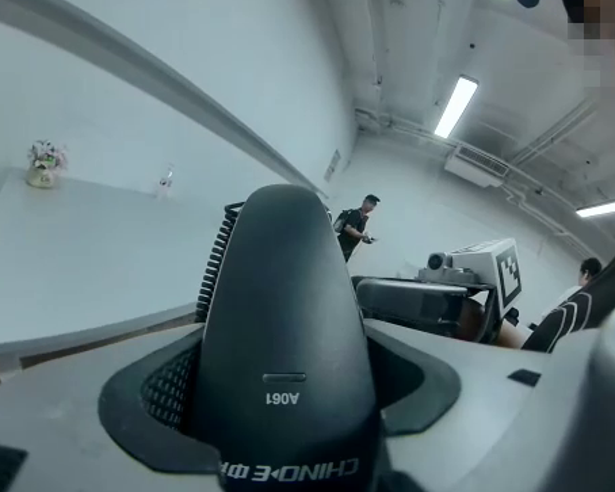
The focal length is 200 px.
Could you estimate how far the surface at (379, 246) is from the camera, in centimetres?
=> 363.2 centimetres
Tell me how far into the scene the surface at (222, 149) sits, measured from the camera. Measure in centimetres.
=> 138.7 centimetres
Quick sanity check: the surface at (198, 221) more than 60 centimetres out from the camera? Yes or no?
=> yes
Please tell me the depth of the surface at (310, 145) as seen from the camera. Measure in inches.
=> 89.7 inches
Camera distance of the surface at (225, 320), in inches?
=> 3.3 inches
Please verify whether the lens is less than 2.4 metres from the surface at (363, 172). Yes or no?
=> no
